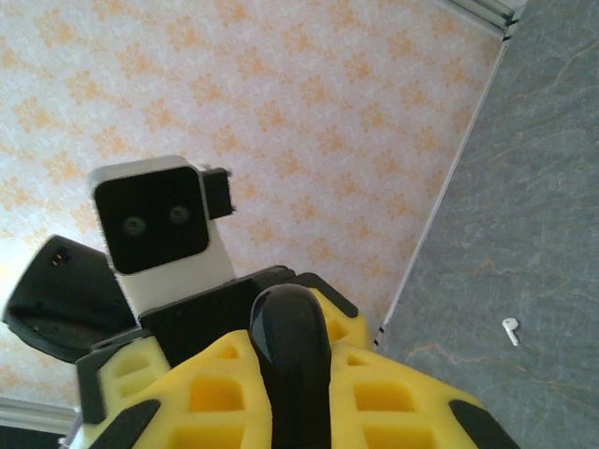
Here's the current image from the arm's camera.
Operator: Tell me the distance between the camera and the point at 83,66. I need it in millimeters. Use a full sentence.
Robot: The range from the camera to the point at 83,66 is 603 millimetres.
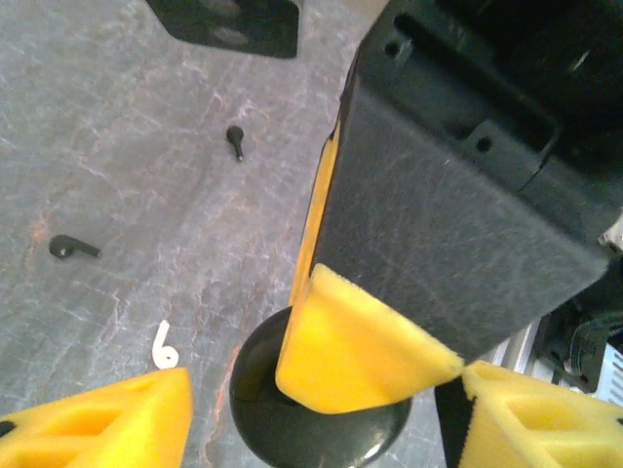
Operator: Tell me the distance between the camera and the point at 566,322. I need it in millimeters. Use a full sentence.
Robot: The range from the camera to the point at 566,322 is 396 millimetres.
